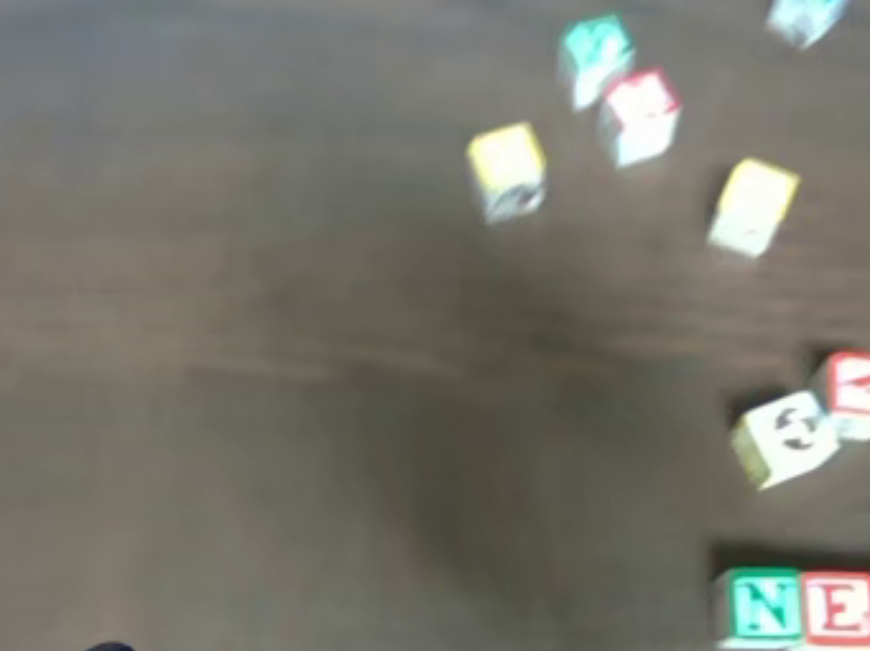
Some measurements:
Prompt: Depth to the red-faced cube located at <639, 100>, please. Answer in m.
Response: It's roughly 0.430 m from the lens.

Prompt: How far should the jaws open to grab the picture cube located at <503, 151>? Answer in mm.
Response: roughly 35 mm

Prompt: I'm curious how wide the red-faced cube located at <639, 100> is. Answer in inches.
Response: Around 1.7 in across.

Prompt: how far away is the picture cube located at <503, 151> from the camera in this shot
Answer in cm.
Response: The camera is 41.3 cm from the picture cube located at <503, 151>.

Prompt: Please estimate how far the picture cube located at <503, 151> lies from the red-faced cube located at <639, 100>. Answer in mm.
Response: It comes to 78 mm.

